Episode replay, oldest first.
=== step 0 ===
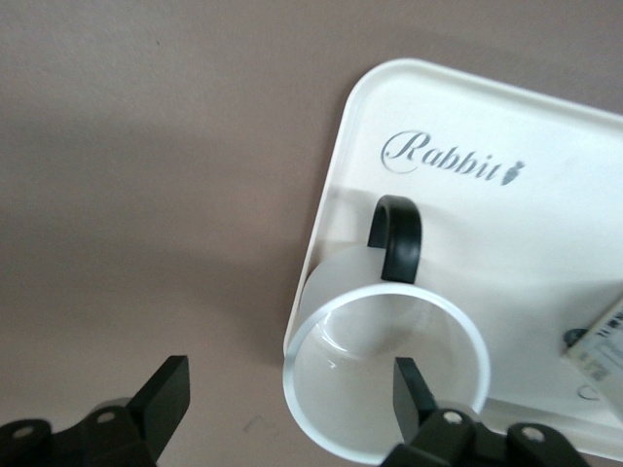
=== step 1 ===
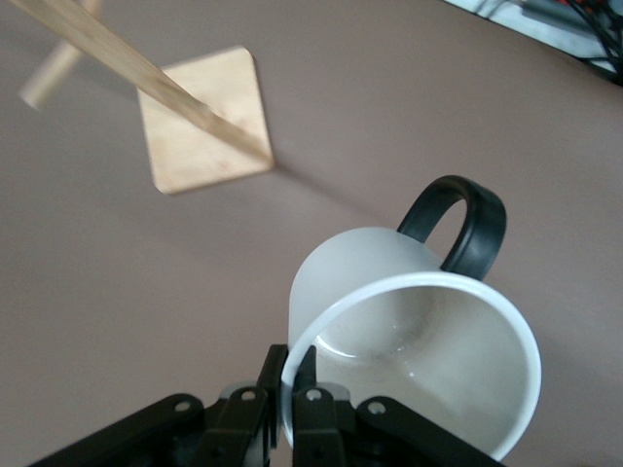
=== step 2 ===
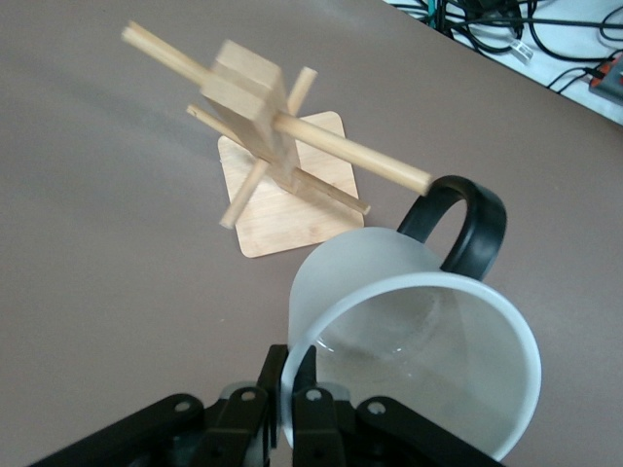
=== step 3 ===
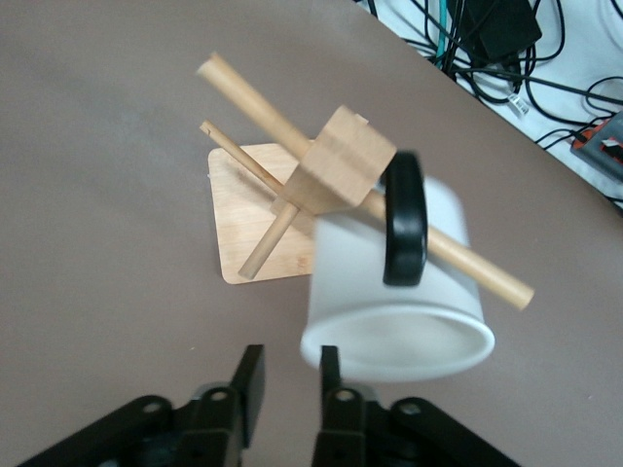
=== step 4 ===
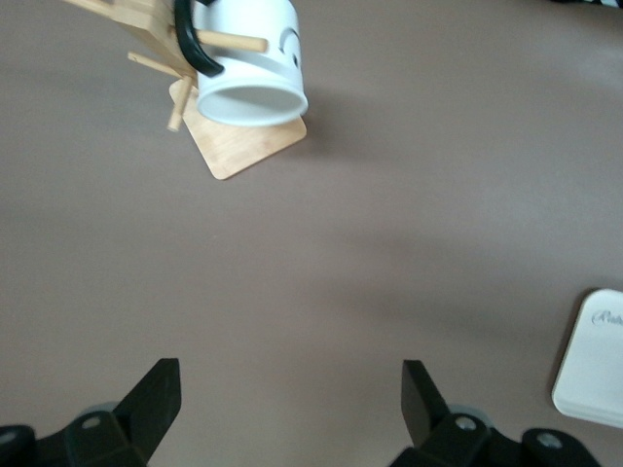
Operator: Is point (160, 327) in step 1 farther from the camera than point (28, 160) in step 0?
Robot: Yes.
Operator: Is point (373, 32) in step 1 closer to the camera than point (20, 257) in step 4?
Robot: Yes.
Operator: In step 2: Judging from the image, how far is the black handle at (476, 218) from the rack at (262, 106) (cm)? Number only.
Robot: 9.2
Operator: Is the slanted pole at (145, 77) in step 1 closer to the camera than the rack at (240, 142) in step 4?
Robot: Yes.
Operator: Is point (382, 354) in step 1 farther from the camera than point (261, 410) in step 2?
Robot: Yes.
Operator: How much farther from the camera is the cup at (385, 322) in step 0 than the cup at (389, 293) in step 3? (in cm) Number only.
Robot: 10.1
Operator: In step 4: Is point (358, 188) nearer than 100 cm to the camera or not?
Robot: Yes.
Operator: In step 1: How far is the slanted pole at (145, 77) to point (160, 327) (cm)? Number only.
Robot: 31.8
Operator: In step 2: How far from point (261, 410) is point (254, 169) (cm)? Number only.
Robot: 18.8
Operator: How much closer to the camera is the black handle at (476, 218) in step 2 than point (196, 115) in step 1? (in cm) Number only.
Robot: 32.9
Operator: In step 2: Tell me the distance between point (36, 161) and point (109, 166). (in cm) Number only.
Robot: 9.7
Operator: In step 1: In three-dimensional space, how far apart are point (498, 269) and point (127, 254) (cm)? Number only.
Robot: 48.1
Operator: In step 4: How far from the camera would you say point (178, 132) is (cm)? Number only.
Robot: 58.6
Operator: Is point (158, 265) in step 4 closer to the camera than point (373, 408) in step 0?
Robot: No.
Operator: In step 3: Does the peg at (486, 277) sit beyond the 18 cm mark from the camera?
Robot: No.
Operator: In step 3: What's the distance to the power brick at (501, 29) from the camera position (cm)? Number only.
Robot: 48.0
